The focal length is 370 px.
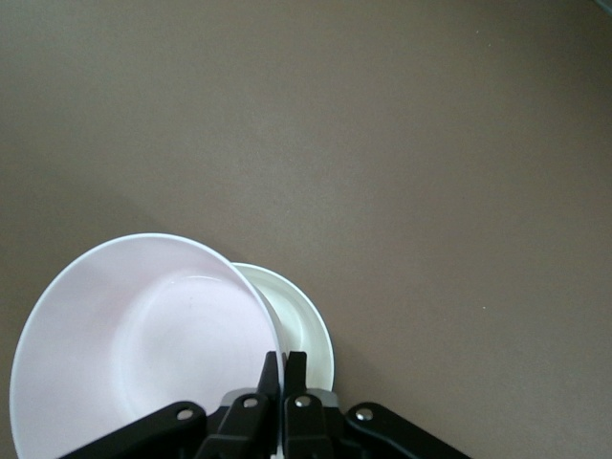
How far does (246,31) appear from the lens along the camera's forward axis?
0.28 meters

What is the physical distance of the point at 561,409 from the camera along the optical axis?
0.841 feet

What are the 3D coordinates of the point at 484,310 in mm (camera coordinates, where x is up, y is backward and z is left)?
(-54, -262, -125)

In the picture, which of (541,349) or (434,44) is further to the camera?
(434,44)

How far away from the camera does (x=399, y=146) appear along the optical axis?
0.27 m

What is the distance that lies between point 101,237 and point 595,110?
37.8 cm

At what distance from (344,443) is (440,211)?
0.20m

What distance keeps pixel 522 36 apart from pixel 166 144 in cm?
28.4

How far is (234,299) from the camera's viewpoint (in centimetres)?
18.8

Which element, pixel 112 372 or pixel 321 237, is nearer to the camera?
pixel 112 372

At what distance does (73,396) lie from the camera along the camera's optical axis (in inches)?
6.54

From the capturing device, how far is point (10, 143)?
267 millimetres

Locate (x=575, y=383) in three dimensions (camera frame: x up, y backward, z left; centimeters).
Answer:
(-10.6, -25.8, -18.7)

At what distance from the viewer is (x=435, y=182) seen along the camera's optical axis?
0.889 ft

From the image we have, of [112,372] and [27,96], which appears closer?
[112,372]

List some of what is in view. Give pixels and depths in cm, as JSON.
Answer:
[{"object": "pink bowl", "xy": [144, 345], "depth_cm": 18.9}, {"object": "white bowl", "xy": [301, 330], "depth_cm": 23.6}]

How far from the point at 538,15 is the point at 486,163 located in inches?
5.02

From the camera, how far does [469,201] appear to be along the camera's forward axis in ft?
0.89
